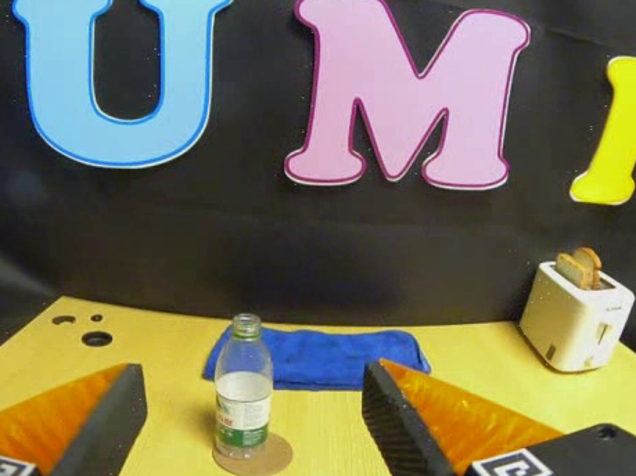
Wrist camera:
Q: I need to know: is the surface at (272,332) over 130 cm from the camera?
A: no
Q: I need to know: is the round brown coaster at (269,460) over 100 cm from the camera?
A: no
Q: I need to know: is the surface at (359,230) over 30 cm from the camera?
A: yes
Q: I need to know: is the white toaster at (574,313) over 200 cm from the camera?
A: no
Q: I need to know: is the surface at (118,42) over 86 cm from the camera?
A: no
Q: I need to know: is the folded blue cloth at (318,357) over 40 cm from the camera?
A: yes
